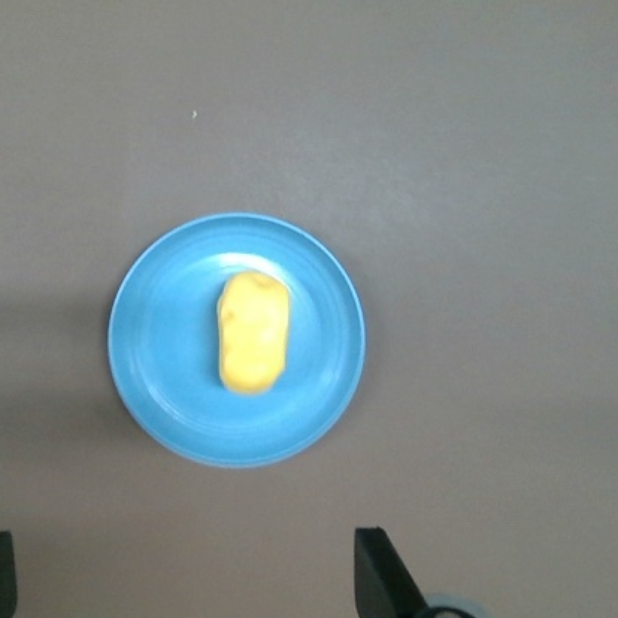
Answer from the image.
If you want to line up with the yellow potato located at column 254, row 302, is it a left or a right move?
Right.
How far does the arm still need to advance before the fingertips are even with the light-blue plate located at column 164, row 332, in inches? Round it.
12 in.
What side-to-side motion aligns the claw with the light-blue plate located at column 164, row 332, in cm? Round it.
Left 3 cm.
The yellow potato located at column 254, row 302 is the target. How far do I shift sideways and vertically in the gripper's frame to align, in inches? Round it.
Right 1 in; up 2 in.
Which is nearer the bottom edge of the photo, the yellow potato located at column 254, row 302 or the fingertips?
The fingertips.
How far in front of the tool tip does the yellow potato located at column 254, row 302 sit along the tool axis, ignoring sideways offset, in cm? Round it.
27 cm.
